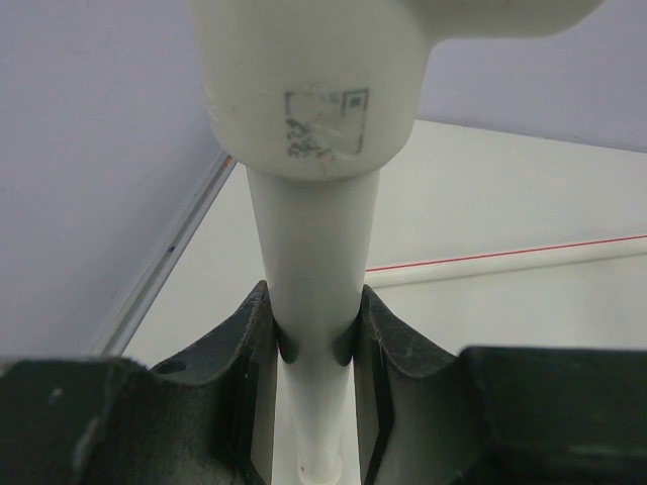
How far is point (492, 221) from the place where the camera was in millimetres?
508

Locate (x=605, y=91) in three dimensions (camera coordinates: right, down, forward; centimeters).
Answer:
(39.7, -21.7, 55.5)

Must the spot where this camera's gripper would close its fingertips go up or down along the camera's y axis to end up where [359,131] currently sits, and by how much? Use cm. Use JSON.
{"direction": "up", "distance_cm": 3.6}

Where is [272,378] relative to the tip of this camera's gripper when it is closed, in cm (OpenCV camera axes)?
(-1.2, 2.2, -3.1)

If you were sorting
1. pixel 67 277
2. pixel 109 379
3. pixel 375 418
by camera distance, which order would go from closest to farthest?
pixel 109 379, pixel 375 418, pixel 67 277

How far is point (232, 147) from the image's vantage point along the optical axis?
68 mm

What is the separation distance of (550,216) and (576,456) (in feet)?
1.83

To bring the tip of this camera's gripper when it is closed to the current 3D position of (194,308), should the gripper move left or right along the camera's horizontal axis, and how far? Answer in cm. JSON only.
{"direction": "left", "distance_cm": 13.9}

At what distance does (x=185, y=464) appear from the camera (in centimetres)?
5.3

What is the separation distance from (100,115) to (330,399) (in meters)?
0.39

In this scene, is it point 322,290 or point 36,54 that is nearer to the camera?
point 322,290

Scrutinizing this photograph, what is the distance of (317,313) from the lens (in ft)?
0.34

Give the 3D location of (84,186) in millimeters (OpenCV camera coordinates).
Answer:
(-242, -59, 396)

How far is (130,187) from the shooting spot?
46.3cm

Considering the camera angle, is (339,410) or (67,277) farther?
(67,277)

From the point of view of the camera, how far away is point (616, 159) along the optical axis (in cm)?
58.6

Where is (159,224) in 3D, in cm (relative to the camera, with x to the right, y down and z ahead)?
(-22.2, -2.7, 53.0)

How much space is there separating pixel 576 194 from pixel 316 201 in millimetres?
582

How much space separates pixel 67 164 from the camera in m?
0.37

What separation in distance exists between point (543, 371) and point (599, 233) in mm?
565

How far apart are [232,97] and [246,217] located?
46.8 centimetres

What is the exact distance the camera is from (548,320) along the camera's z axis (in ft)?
1.37

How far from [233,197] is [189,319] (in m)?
0.19

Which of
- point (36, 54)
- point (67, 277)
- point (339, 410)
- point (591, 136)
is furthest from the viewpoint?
point (591, 136)

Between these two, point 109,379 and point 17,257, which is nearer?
point 109,379

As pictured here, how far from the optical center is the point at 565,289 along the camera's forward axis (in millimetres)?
442

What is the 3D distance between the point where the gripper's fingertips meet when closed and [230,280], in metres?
0.33
